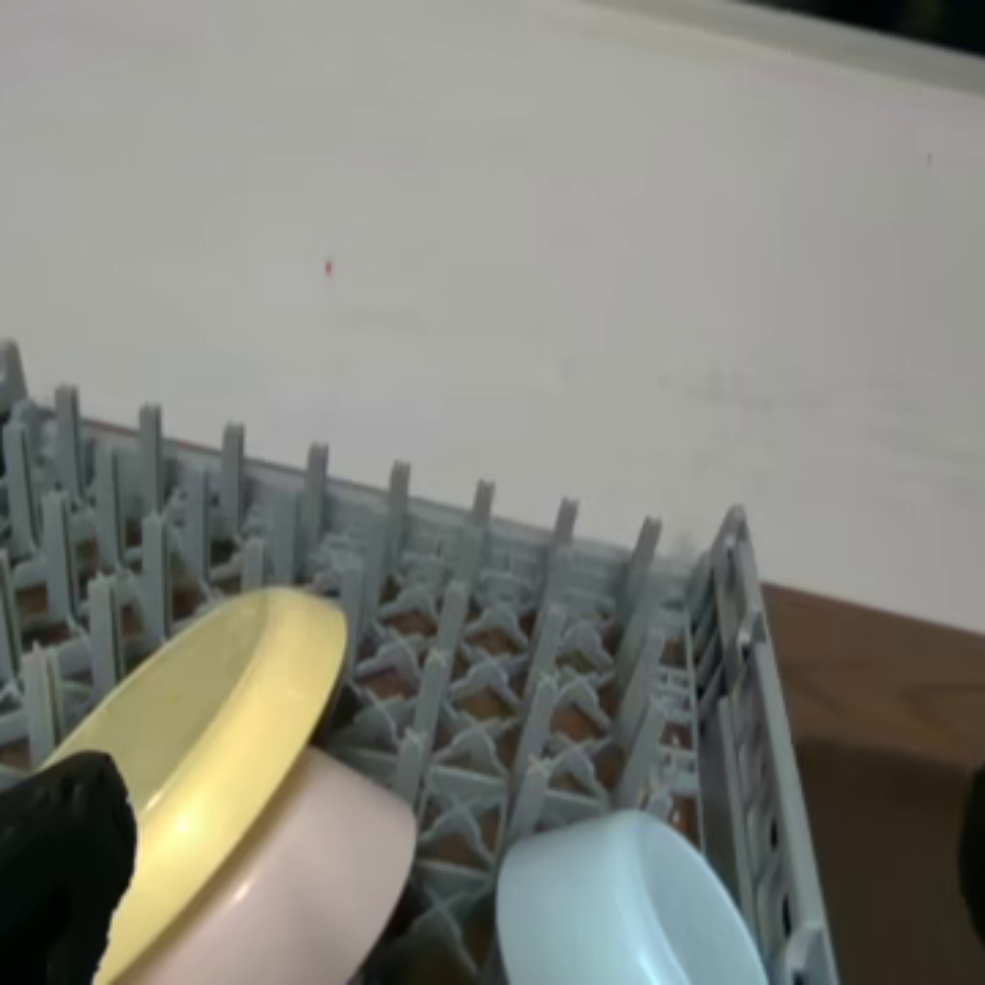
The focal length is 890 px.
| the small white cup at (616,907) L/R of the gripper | Right |
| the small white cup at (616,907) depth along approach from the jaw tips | 13 cm |
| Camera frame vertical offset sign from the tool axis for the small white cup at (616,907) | Down |
